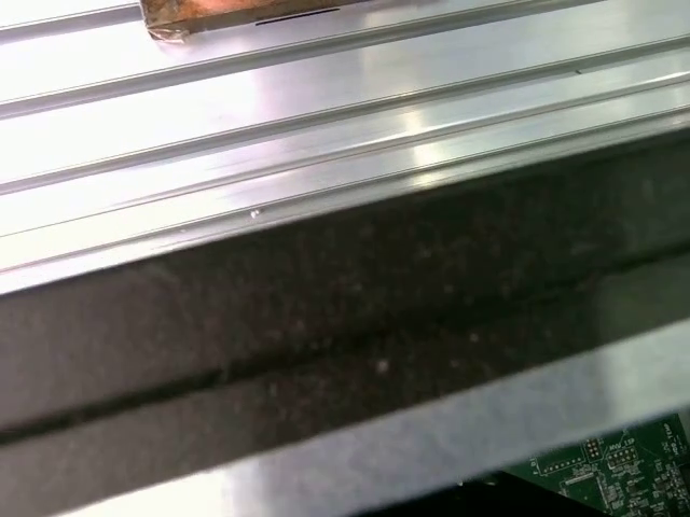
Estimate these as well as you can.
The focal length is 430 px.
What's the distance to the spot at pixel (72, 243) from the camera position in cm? 19.6 cm.
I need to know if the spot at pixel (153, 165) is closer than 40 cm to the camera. Yep.
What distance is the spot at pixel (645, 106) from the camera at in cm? 22.4 cm.
